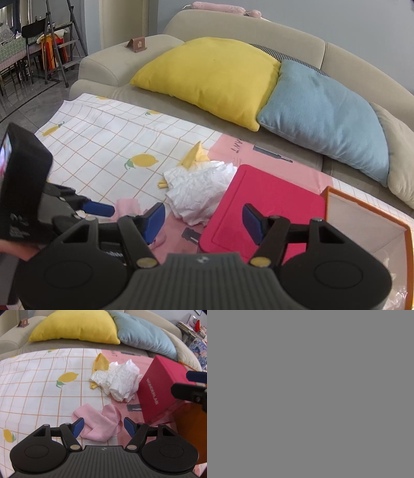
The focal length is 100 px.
[request] So is the yellow pillow located at (77, 326) further from the camera than 20 cm, would you say?
Options: Yes | No
[reply] Yes
[request] Which of the two, the yellow cloth located at (99, 364) or the crumpled white cloth located at (119, 379), is further from the camera?
Options: the crumpled white cloth | the yellow cloth
[reply] the yellow cloth
[request] Estimate the camera's range to the blue pillow located at (145, 334).
Options: 15.9 cm | 36.1 cm | 54.4 cm | 24.0 cm
[reply] 36.1 cm
